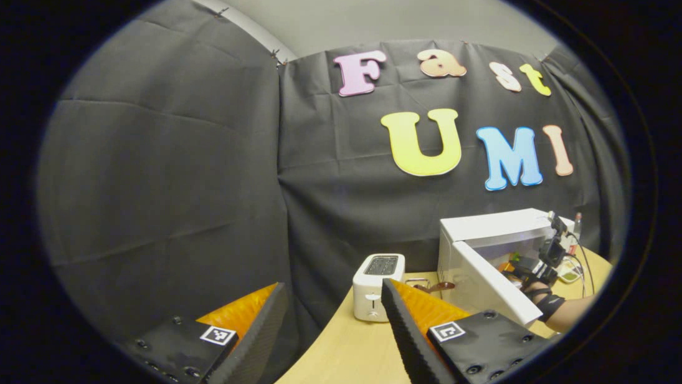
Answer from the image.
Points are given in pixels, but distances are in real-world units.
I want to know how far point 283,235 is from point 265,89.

about 34.7 inches

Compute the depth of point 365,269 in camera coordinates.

about 21.3 inches

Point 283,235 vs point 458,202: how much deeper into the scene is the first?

about 4.8 inches

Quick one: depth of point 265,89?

about 35.4 inches

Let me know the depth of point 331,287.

about 35.6 inches

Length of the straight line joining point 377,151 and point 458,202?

about 17.0 inches

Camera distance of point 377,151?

about 33.1 inches

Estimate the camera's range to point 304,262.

about 36.7 inches

